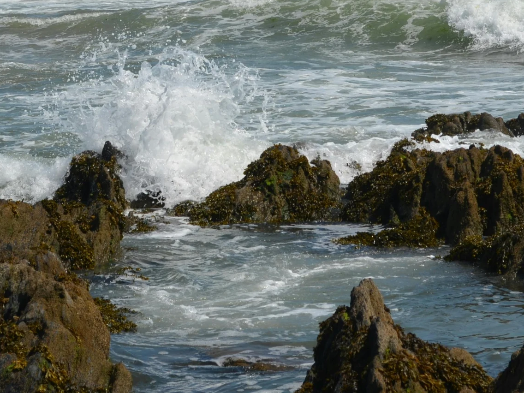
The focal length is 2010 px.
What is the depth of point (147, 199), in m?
18.91
